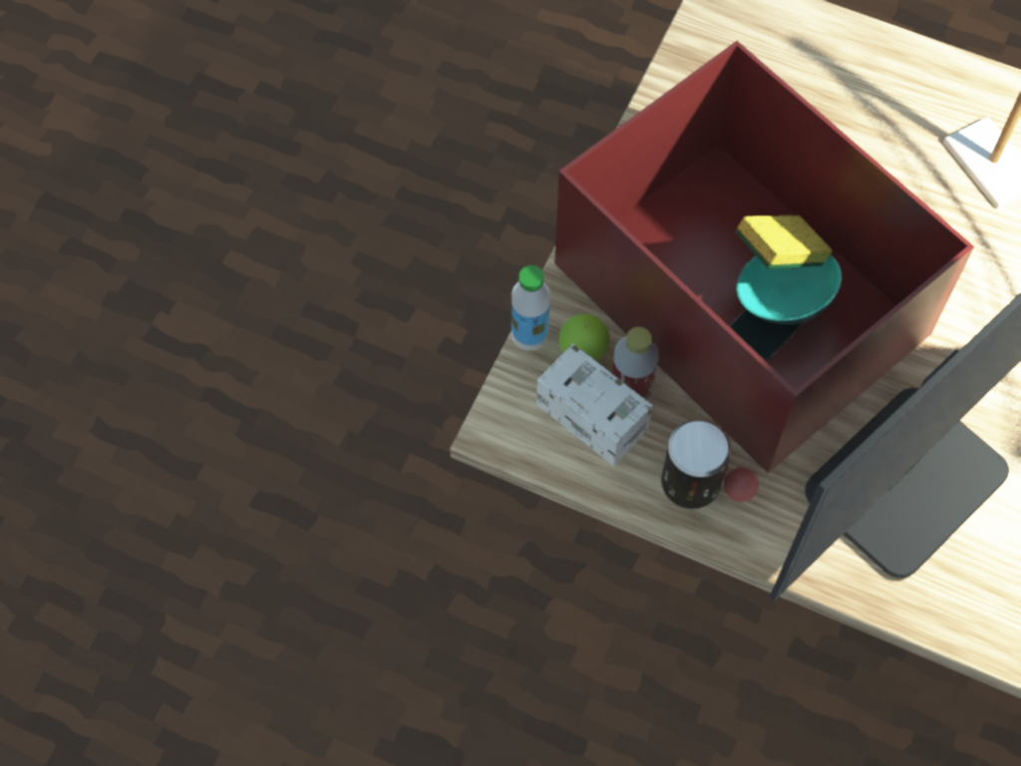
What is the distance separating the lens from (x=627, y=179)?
2.13 meters

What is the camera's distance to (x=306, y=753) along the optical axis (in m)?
2.77

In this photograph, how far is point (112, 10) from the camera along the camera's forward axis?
11.363 feet

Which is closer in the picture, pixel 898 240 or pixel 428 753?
pixel 898 240

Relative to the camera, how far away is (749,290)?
2.13 meters

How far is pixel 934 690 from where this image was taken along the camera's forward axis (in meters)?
2.82

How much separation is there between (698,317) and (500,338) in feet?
4.00

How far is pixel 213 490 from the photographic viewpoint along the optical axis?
9.774 ft

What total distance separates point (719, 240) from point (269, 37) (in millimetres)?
1563

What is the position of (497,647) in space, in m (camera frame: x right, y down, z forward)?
(-0.023, 0.460, 2.849)

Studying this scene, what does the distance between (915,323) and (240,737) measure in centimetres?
139.6

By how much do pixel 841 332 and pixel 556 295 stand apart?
372 millimetres

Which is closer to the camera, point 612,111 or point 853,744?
point 853,744

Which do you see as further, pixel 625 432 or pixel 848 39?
pixel 848 39

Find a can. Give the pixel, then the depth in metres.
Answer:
(695, 464), 1.928 metres

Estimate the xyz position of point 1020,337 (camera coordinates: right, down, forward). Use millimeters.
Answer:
(575, -51, 1850)

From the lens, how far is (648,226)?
2198mm

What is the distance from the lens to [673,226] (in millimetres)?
2198
